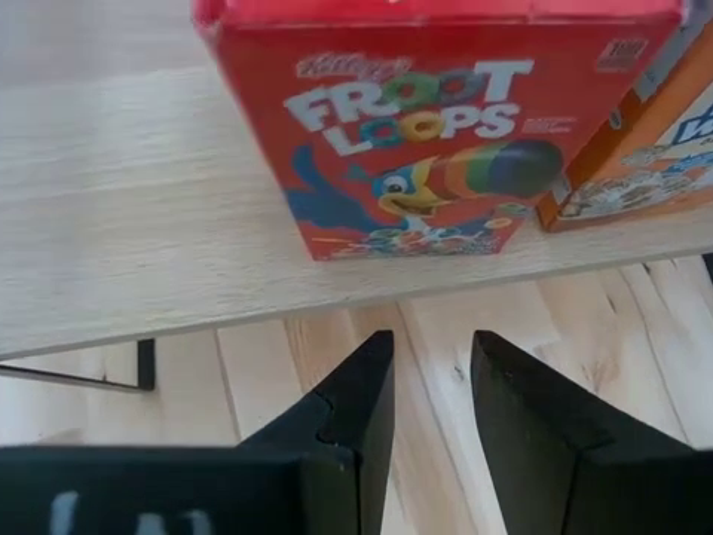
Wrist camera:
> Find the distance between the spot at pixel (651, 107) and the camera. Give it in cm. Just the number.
11.0
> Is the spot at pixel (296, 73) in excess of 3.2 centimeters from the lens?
yes
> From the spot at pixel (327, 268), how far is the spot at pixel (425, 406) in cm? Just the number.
16.7
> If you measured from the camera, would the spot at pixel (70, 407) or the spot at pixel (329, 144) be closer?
spot at pixel (329, 144)
